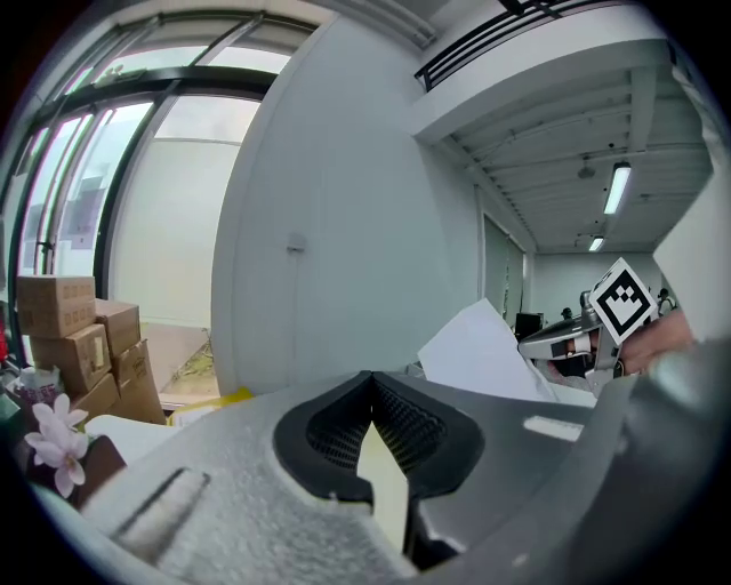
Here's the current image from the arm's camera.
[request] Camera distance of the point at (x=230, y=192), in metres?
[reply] I'd say 0.59 m.
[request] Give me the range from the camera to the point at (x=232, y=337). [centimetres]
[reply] Approximately 63 cm.
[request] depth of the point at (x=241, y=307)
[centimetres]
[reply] Roughly 66 cm from the viewpoint.
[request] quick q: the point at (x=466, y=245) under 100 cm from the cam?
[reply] no
